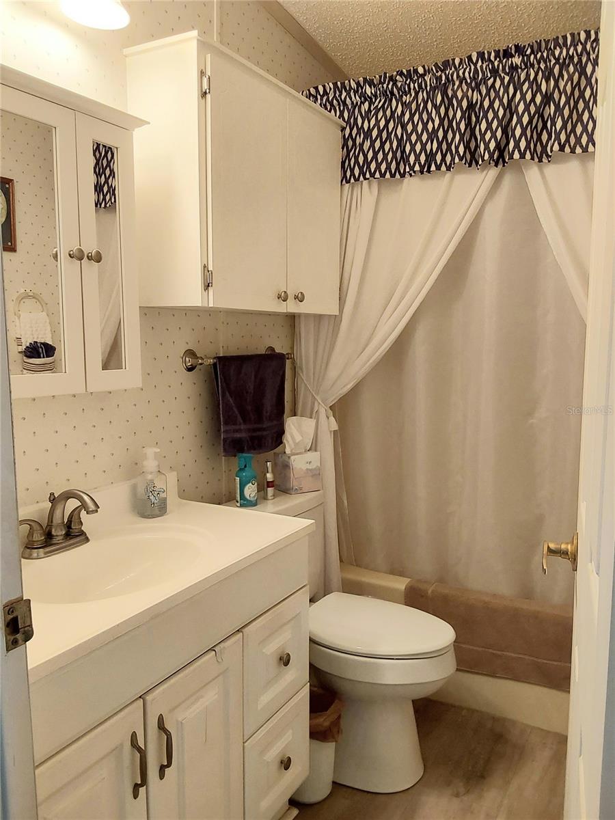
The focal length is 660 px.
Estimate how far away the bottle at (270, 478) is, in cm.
218.2
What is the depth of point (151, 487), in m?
1.737
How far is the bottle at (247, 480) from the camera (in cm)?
210.1
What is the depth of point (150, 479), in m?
1.737
